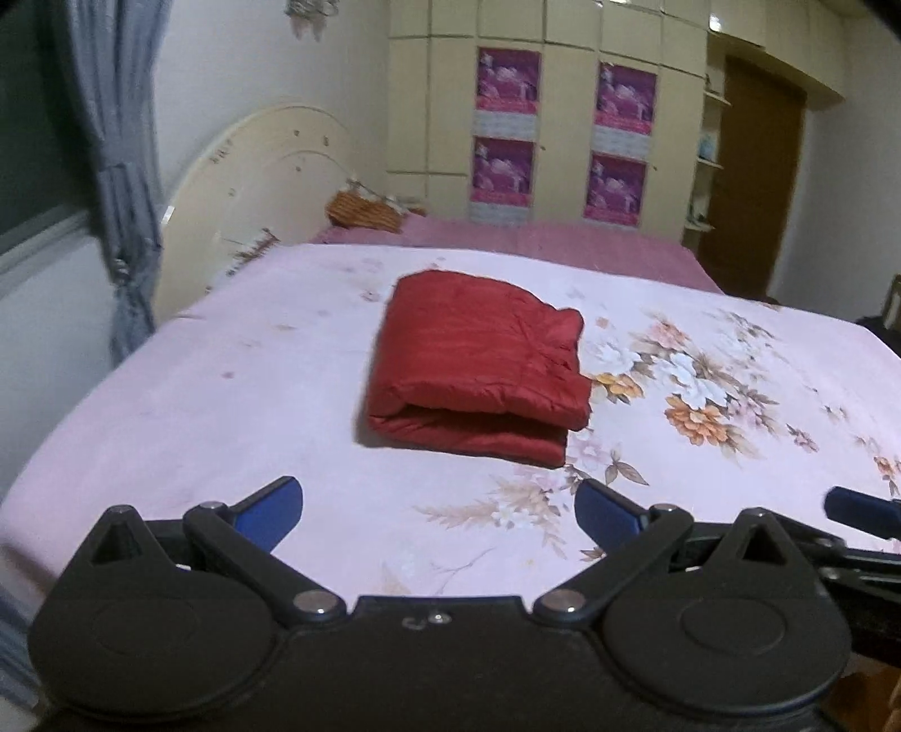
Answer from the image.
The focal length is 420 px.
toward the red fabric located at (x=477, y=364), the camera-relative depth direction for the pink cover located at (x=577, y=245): closer
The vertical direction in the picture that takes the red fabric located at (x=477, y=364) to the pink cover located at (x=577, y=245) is up.
